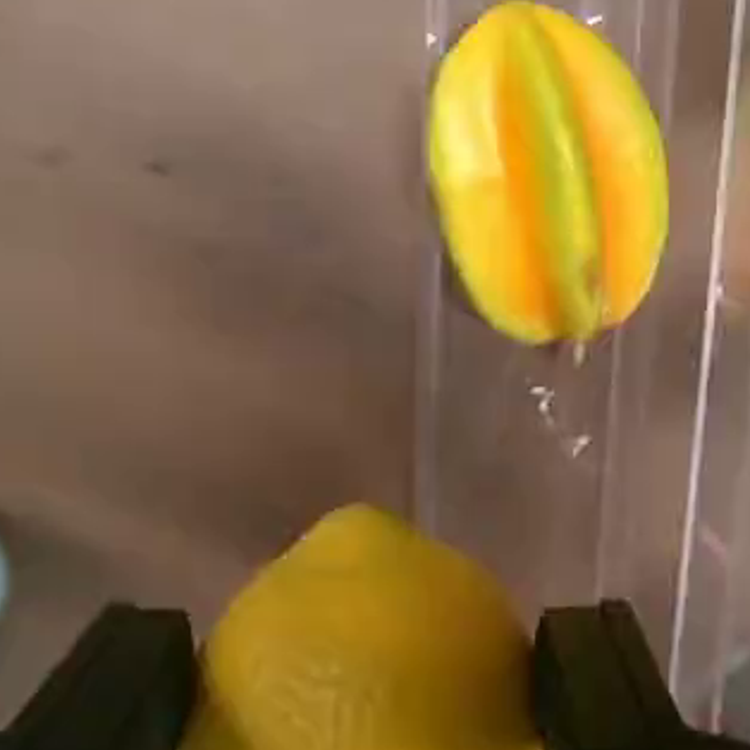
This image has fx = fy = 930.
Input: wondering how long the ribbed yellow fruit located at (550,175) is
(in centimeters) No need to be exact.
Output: 10 centimeters.
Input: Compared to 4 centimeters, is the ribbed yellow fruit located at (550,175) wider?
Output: yes
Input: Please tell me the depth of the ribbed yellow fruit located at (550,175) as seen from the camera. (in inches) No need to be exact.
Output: 10 inches from the camera.
